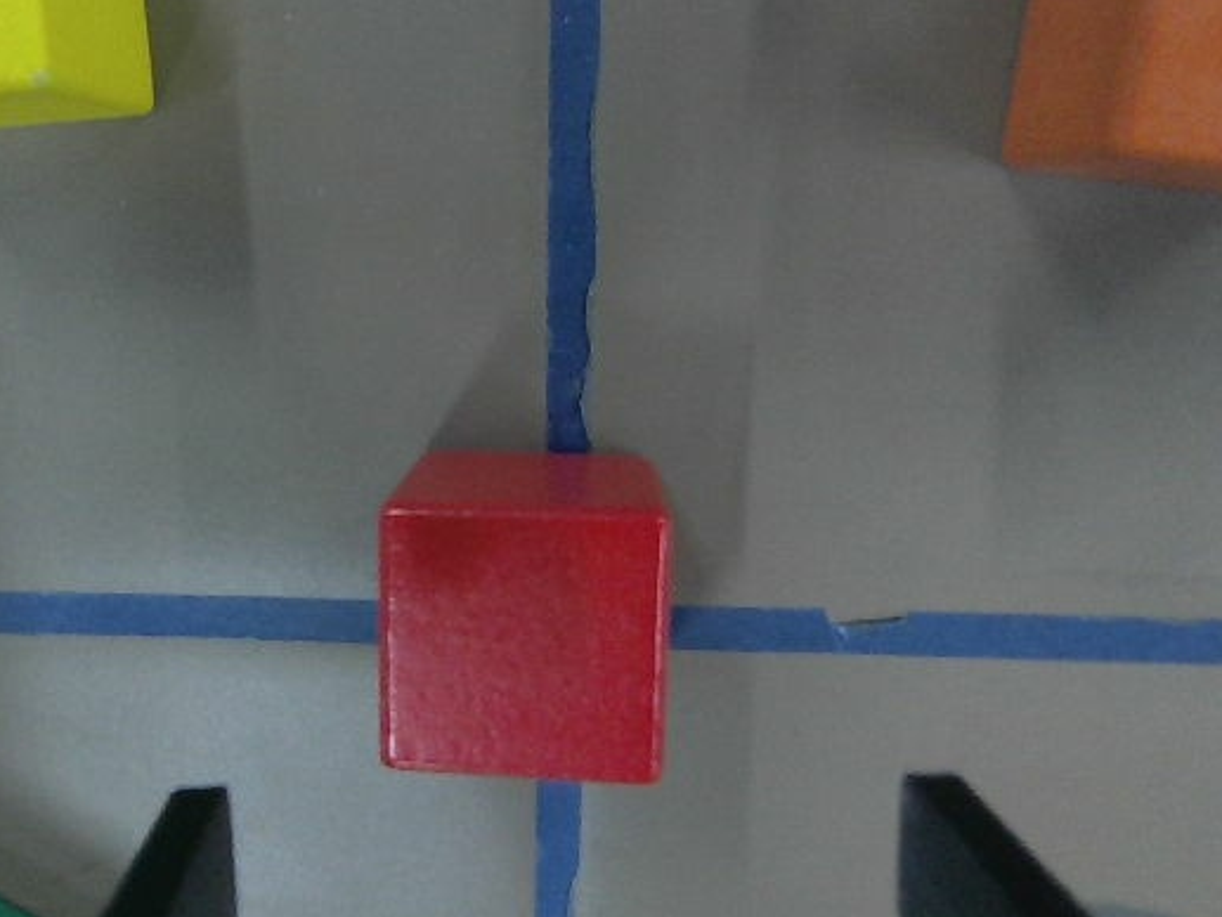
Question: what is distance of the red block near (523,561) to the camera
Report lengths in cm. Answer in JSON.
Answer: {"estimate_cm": 18.6}

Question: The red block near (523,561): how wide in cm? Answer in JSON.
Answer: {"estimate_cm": 4.9}

